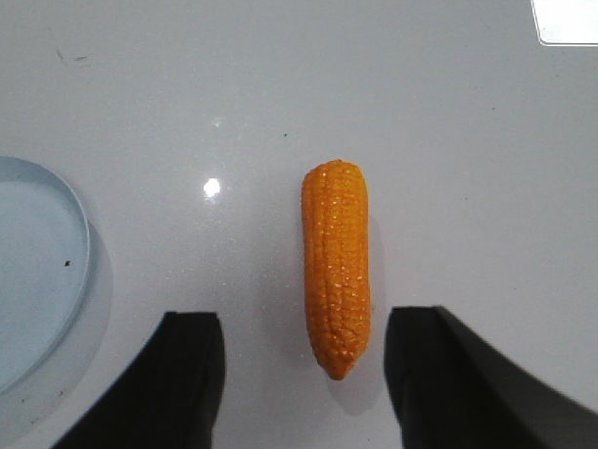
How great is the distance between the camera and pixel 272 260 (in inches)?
13.09

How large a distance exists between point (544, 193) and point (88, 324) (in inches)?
12.78

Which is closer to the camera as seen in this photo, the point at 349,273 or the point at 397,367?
the point at 397,367

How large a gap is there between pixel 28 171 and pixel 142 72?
0.124 meters

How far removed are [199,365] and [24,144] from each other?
0.368 meters

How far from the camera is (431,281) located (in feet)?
1.053

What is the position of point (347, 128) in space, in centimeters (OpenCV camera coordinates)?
(3.8, -7.5, 37.7)

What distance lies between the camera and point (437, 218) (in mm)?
340

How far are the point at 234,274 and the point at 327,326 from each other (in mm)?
88

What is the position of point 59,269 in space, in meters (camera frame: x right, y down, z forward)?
(-0.166, 0.031, 0.336)

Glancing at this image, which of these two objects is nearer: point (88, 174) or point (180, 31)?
point (88, 174)

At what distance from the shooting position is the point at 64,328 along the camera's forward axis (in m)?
0.312

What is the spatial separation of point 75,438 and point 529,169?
13.85 inches

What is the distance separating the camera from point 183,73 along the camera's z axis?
0.410 m

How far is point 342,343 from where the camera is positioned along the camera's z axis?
0.266 meters

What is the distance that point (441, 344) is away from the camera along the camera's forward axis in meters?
0.098

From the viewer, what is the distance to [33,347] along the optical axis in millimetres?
314

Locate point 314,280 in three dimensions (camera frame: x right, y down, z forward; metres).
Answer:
(0.009, 0.033, 0.281)

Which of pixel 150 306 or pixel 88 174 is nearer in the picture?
pixel 150 306

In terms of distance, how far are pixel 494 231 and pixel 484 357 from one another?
0.266 m

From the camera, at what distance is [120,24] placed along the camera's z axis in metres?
0.440

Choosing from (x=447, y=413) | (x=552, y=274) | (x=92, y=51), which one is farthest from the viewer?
(x=92, y=51)

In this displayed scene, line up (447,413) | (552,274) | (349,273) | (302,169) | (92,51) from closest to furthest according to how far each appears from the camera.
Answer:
(447,413) → (349,273) → (552,274) → (302,169) → (92,51)
